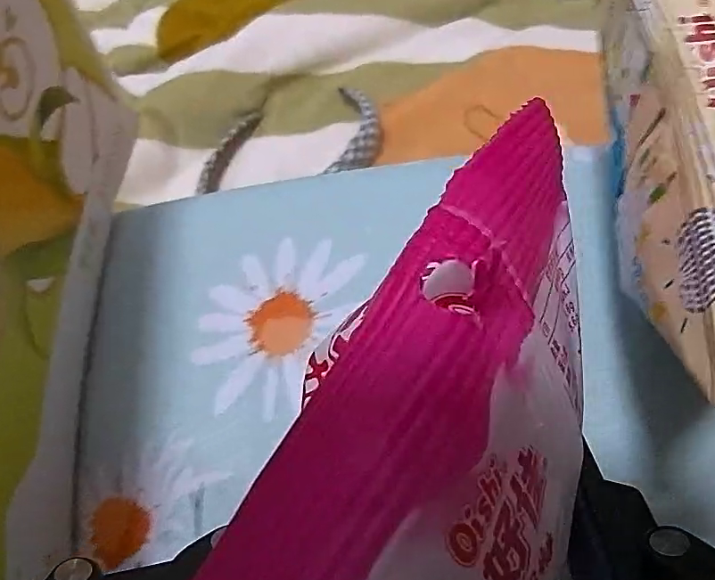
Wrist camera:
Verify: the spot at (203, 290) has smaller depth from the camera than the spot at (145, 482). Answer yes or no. No.
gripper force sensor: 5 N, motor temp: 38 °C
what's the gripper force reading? 5 N
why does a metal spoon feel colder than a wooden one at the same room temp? Metal conducts heat away from your hand faster than wood does.
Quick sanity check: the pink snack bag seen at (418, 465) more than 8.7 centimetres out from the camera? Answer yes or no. No.
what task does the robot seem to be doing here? It looks like it's picking up or handling a packaged snack bag.
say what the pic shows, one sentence A close-up wrist view of a pink and white snack bag at the gripper, over a light blue daisy-print surface with other packages on either side.
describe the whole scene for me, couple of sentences A pink and white Oishi snack bag is up close in front of the camera, with black gripper parts at the bottom edge. Behind it is a light blue surface printed with white daisies, with a green package on the left and a beige one on the right. A striped cloth in olive, white and orange lies at the back.
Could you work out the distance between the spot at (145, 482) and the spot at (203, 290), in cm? 5.9
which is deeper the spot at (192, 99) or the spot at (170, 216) spot at (192, 99)
